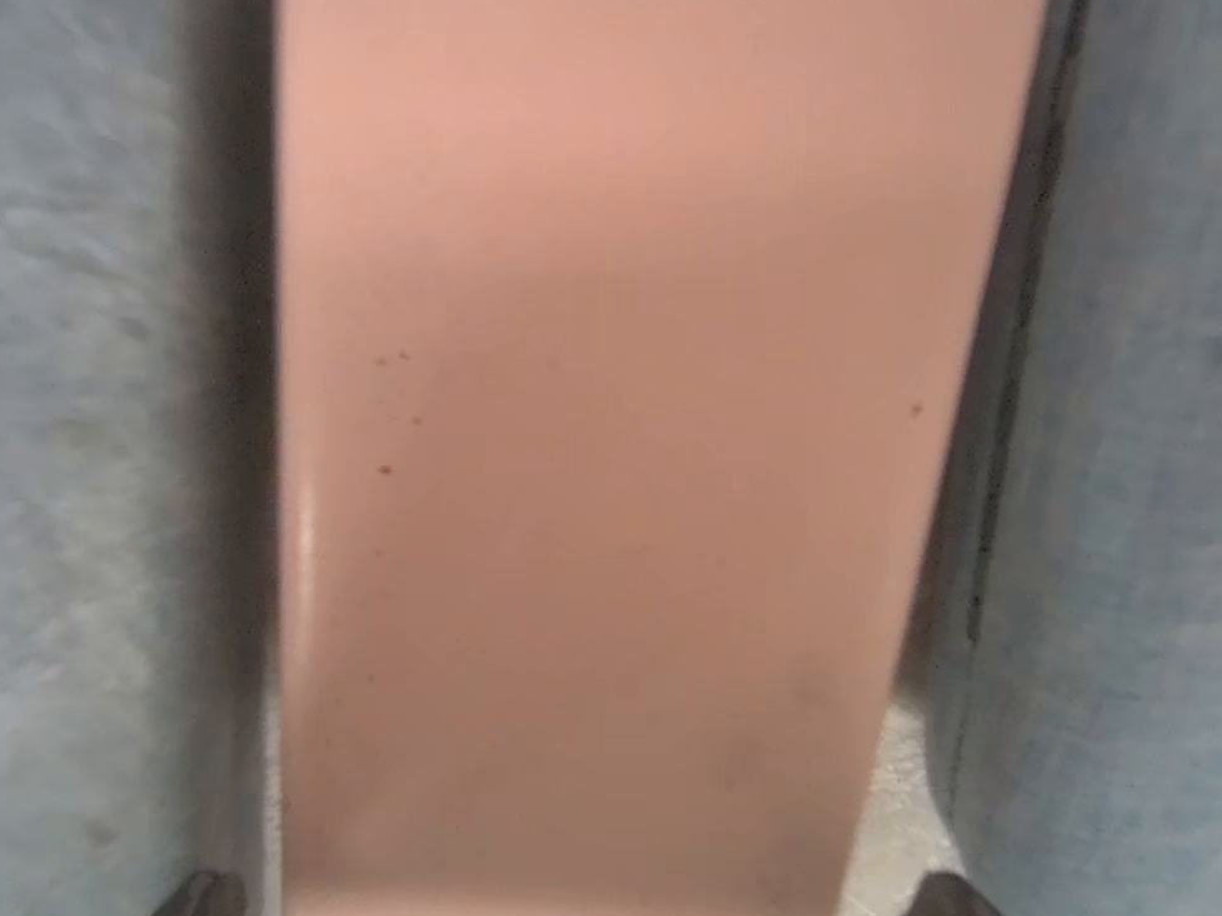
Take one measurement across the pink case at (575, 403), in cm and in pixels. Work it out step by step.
True span ≈ 6.2 cm
Edge pixels: (281, 403), (955, 403)
Span in pixels = 955 - 281 = 674 px
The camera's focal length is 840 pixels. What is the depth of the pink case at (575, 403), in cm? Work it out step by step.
Distance from the camera = focal length * true span / span in pixels = 840 * 6.2 / 674 = 7.7 cm
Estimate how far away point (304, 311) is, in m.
0.07
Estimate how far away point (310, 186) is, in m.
0.07
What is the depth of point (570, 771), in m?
0.09
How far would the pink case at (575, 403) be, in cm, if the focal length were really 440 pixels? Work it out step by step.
Distance from the camera = focal length * true span / span in pixels = 440 * 6.2 / 674 = 4.0 cm
